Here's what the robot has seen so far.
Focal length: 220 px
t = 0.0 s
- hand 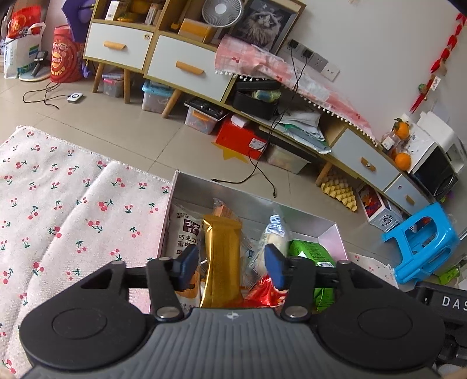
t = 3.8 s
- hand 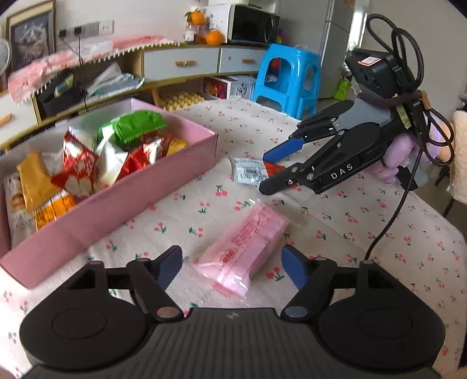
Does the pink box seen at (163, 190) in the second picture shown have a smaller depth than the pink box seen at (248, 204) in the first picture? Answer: yes
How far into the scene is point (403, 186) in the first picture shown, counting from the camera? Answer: 99.1 cm
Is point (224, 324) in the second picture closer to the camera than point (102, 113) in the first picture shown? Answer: yes
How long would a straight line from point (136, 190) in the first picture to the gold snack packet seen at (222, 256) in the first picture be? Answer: 13.8 cm
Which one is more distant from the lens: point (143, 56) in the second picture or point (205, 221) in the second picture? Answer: point (143, 56) in the second picture
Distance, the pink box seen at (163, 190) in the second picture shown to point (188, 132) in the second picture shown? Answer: 9.4 cm
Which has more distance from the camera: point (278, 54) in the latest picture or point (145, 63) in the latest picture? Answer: point (278, 54) in the latest picture
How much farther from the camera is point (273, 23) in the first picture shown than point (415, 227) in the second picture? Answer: 55.9 cm
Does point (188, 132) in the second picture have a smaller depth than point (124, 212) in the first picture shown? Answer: no
